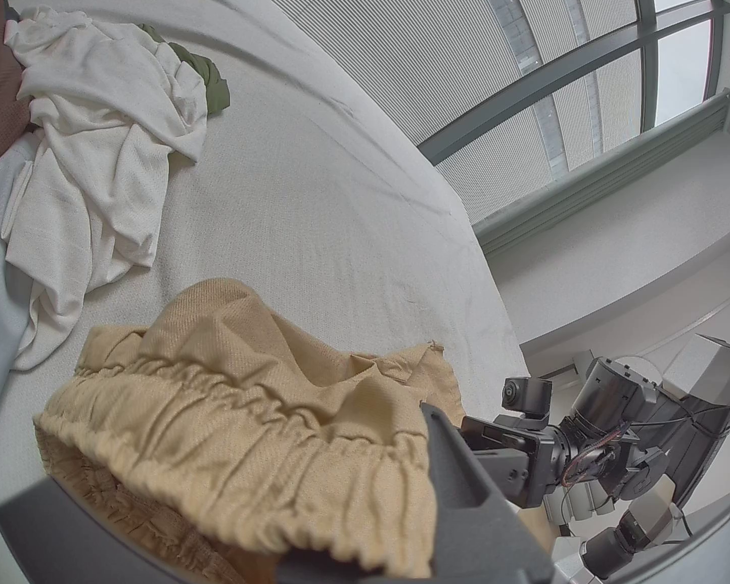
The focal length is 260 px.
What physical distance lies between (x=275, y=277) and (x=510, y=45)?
4.948 ft

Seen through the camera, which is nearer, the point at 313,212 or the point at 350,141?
the point at 313,212

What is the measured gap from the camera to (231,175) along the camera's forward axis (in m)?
0.256

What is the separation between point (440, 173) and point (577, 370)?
195.8 cm

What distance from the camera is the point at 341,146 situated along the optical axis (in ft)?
1.587

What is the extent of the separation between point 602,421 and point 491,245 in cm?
192.4

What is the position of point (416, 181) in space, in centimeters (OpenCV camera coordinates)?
(16.5, -36.9, 81.4)

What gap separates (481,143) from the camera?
48.35 inches

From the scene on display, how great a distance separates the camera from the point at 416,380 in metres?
0.341

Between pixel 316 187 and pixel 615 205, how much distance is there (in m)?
2.267

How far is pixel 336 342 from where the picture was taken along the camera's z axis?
0.935 ft

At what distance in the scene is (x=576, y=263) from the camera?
5.107 feet

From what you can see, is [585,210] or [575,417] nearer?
[575,417]

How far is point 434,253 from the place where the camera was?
630 mm

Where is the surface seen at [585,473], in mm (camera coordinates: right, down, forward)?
(183, 165, 152)

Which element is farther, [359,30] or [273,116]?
[359,30]

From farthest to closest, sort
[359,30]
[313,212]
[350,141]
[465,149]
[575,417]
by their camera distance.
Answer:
[465,149] > [359,30] > [350,141] > [313,212] > [575,417]

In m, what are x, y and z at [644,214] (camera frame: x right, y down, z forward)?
(2.051, -0.550, 1.212)

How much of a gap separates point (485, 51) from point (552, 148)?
2.506ft

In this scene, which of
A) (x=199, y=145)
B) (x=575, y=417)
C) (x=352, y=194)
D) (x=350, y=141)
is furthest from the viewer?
(x=350, y=141)

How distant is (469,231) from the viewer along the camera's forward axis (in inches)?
48.47

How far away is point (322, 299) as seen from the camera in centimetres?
29.5

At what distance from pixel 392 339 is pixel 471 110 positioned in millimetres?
1409
